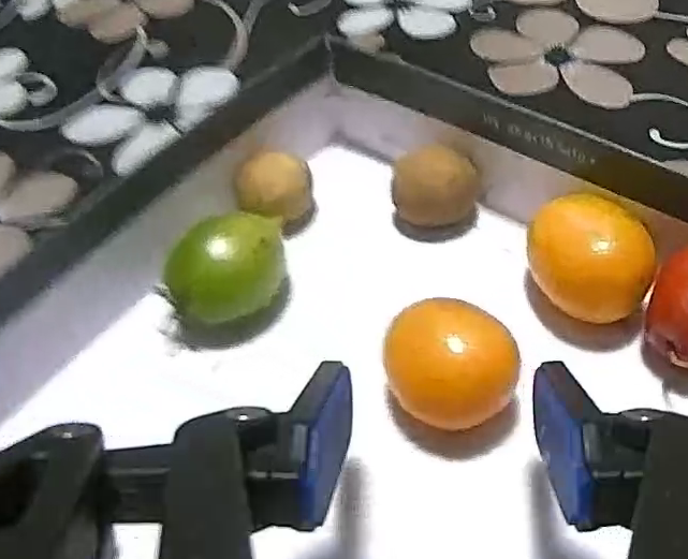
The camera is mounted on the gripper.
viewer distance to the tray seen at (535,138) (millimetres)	223
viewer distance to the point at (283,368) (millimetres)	219
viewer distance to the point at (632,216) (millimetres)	204
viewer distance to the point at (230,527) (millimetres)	73
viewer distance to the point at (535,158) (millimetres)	226
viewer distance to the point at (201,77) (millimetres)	317
